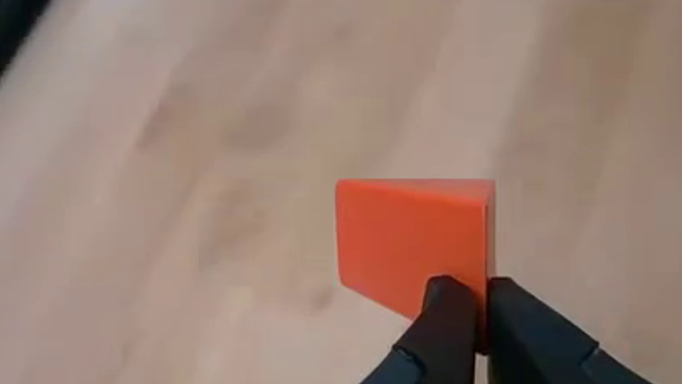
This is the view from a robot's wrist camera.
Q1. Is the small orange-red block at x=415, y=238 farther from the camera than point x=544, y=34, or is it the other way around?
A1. Point x=544, y=34 is the more distant one.

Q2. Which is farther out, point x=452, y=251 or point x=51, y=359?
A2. My answer is point x=51, y=359.

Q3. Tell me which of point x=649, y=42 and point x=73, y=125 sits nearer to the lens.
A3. Point x=649, y=42 sits closer.

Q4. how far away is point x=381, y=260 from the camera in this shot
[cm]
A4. Looks like 11.9 centimetres.

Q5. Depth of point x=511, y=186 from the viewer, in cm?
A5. Depth: 24.5 centimetres.

